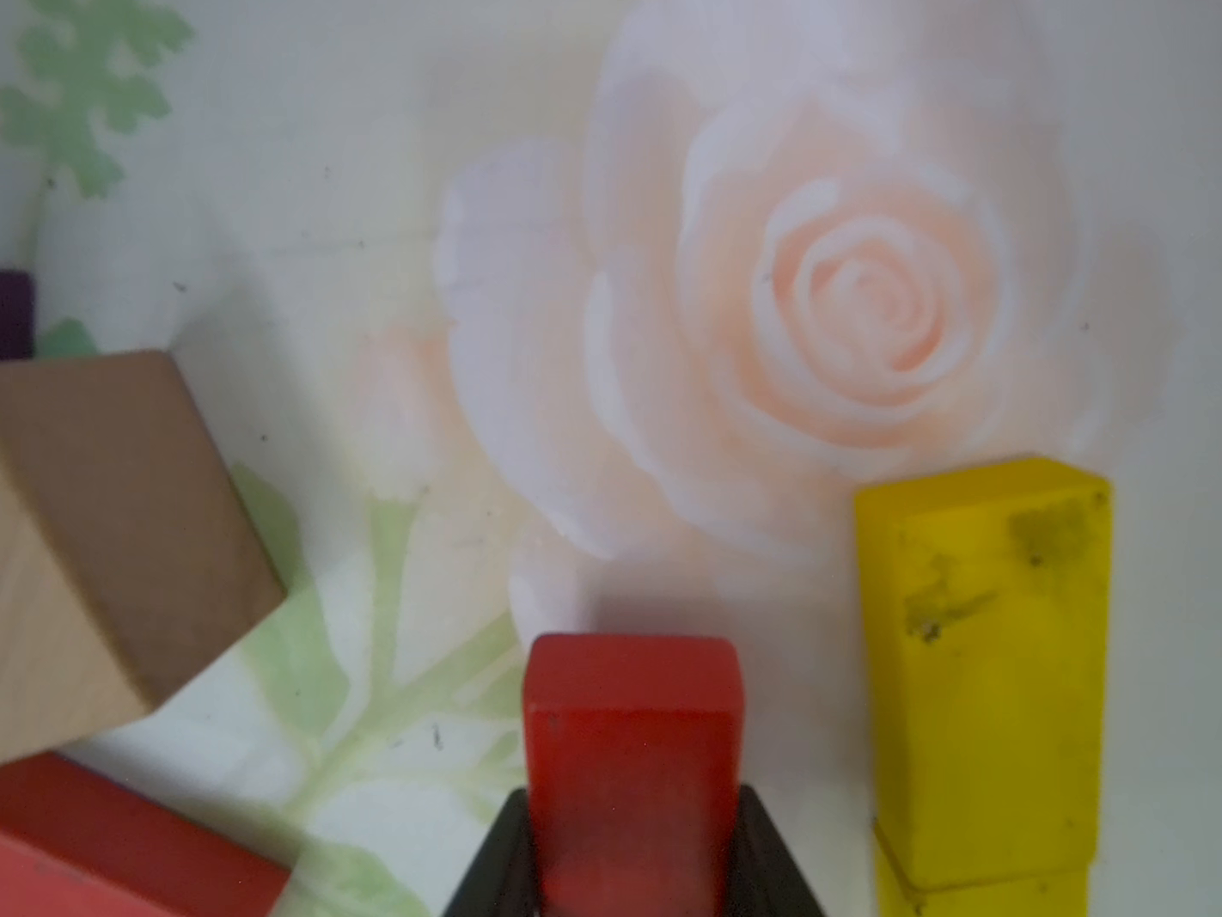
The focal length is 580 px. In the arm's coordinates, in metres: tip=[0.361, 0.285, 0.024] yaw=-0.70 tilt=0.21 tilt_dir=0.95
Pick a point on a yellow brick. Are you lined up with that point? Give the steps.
Yellow brick: pixel (989, 657)
Spot straight below the gripper: (633, 811)
Error right in the picture ≈ 0.051 m
Error up in the picture ≈ 0.030 m
Picture right, in the arm's axes = (cos(yaw), sin(yaw)) = (cos(-0.70), sin(-0.70)) = (0.765, -0.644)
Picture up, in the arm's axes = (-sin(yaw), cos(yaw)) = (0.644, 0.765)
Move = error right × picture right + error up × picture up = 0.051 × (0.765, -0.644) + 0.030 × (0.644, 0.765) = (0.058, -0.010) m
Target = tip + move = (0.361, 0.285) + (0.058, -0.010) = (0.419, 0.275) m
Length of the move = √(0.058² + (-0.010)²) = 0.059 m
Lined up (within 0.02 m)? 0.059 ≥ 0.02, so no
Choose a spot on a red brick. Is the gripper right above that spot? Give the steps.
Red brick: pixel (632, 718)
Spot straight below the gripper: (633, 811)
Error right in the picture ≈ 0.001 m
Error up in the picture ≈ 0.025 m
Picture right, in the arm's axes = (cos(yaw), sin(yaw)) = (cos(-0.70), sin(-0.70)) = (0.765, -0.644)
Picture up, in the arm's axes = (-sin(yaw), cos(yaw)) = (0.644, 0.765)
Move = error right × picture right + error up × picture up = 0.001 × (0.765, -0.644) + 0.025 × (0.644, 0.765) = (0.017, 0.018) m
Target = tip + move = (0.361, 0.285) + (0.017, 0.018) = (0.378, 0.303) m
Length of the move = √(0.017² + 0.018²) = 0.025 m
Lined up (within 0.02 m)? 0.025 ≥ 0.02, so no
